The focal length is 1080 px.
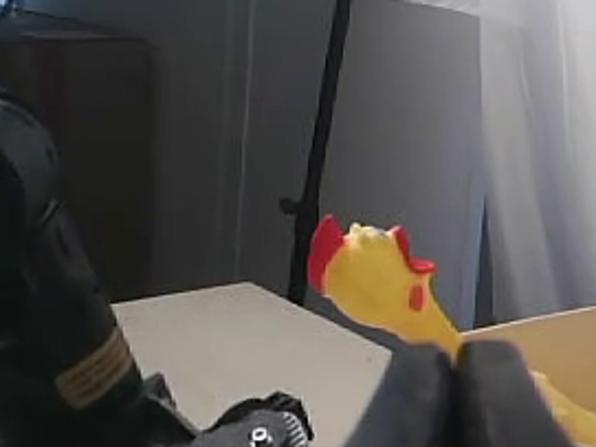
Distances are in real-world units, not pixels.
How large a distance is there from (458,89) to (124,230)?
90.4 centimetres

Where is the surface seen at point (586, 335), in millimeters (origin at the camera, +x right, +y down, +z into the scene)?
(201, 80, 751)

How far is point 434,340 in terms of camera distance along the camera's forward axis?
0.627 metres

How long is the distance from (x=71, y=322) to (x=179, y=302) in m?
0.788

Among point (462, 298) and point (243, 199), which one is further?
point (243, 199)

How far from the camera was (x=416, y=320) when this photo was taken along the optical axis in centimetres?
62.3

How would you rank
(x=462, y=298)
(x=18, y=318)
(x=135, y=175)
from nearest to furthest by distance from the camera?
(x=18, y=318)
(x=462, y=298)
(x=135, y=175)

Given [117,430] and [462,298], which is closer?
[117,430]

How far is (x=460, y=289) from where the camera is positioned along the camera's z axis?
1441mm

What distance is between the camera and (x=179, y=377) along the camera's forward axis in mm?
974

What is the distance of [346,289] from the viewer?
0.619 metres

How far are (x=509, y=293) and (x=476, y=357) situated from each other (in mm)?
1212

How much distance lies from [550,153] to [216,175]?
3.011ft

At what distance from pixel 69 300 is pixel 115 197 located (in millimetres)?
1730

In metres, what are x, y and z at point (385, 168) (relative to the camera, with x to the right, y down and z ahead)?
(0.125, -0.078, 1.551)

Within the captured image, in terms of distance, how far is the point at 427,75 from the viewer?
1.454 m

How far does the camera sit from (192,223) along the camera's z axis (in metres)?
2.056

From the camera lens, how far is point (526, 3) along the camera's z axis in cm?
115.6

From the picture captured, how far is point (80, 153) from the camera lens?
2012 mm

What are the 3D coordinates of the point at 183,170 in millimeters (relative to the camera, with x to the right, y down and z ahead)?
(-210, -100, 2066)

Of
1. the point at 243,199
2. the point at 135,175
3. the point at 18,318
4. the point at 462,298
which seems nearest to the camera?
the point at 18,318

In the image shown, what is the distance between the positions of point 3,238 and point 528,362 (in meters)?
0.444
